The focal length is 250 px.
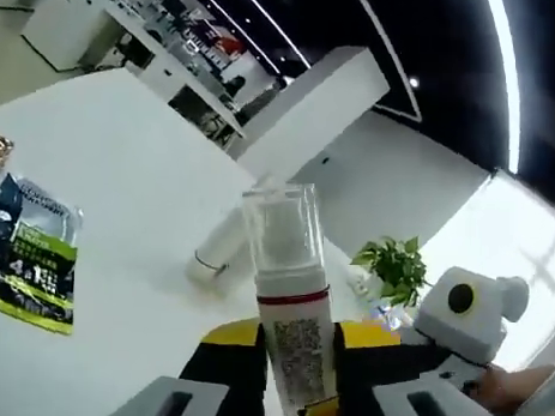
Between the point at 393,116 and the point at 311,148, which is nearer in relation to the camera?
the point at 311,148

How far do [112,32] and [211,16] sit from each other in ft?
13.072

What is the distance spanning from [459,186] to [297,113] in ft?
6.603

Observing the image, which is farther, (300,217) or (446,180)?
(446,180)

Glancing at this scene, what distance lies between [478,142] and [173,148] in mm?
3136

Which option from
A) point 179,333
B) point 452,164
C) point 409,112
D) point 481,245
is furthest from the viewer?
point 409,112

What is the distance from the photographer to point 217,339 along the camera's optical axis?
8.8 centimetres

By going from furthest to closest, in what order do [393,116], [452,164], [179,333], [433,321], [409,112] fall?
[393,116], [409,112], [452,164], [179,333], [433,321]

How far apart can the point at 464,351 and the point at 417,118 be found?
3573 millimetres

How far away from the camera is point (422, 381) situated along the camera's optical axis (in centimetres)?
5.2

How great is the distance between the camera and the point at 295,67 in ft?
15.983

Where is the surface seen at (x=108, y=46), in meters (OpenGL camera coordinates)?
(-1.988, 1.819, -1.968)

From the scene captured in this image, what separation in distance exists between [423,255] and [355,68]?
220.5 cm

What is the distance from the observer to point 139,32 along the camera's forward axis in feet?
5.773

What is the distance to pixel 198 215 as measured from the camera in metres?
0.492

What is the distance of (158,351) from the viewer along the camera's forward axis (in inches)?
7.93

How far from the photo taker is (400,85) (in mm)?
2684

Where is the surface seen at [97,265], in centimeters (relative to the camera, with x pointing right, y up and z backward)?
(-19.3, -6.1, -21.6)

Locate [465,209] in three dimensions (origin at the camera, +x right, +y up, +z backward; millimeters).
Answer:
(1973, -20, -2135)

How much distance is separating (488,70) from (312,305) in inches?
101.64

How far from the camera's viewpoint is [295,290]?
9.2 centimetres

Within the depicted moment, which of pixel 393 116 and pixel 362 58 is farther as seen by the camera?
pixel 393 116

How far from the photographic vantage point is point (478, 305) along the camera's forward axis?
123 mm
